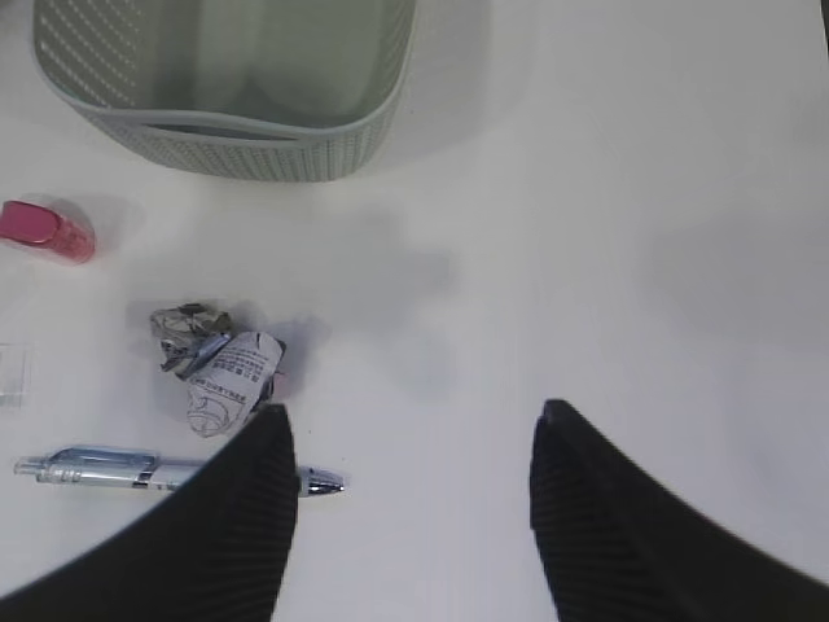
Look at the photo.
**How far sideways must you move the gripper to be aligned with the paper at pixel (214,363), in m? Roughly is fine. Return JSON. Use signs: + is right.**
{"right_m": -0.09}

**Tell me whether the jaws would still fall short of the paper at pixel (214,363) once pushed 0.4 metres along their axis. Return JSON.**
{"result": false}

